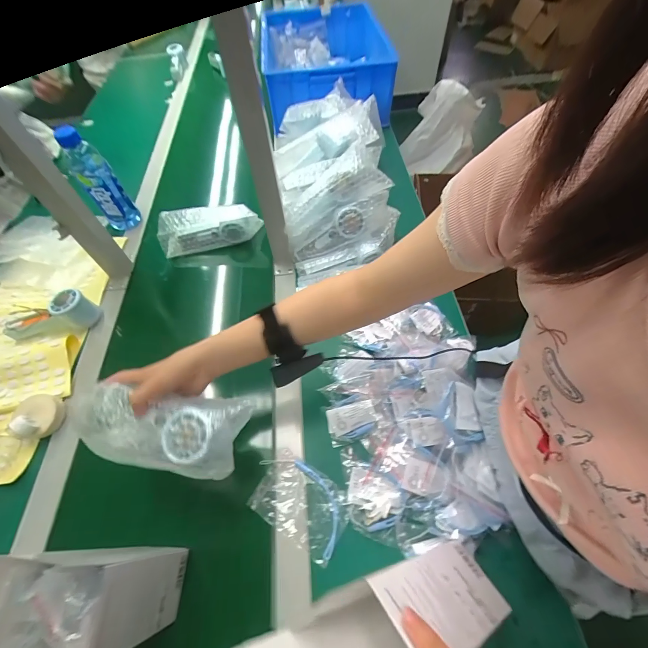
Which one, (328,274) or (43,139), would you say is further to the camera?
(43,139)

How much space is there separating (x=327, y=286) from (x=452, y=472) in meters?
0.296

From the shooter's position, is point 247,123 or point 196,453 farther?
point 247,123

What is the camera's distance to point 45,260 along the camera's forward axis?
2.172ft

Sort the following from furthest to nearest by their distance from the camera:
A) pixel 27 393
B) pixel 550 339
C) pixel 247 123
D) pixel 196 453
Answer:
pixel 27 393, pixel 247 123, pixel 196 453, pixel 550 339

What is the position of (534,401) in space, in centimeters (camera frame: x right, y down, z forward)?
(15.4, 5.6, 23.8)

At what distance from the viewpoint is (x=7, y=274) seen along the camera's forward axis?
0.657 m

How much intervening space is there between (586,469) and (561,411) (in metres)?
0.035

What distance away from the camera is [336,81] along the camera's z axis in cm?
82.7

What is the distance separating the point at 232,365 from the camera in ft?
1.304

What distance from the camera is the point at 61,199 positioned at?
521 millimetres

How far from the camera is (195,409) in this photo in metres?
0.363

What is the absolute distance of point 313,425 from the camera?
1.628 ft

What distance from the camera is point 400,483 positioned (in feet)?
1.432

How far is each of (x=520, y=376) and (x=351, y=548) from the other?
403 millimetres

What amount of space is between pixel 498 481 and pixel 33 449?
662 mm

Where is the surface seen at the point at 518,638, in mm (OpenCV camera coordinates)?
(219, 354, 368)

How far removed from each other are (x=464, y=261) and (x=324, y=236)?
0.410m

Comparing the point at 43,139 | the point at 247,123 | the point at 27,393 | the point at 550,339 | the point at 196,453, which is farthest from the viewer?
the point at 43,139

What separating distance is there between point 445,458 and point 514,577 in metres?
0.145

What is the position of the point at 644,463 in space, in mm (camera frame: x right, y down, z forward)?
(164, 72, 168)

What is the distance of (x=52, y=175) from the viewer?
0.489 metres

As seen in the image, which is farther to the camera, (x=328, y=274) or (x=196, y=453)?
(x=328, y=274)
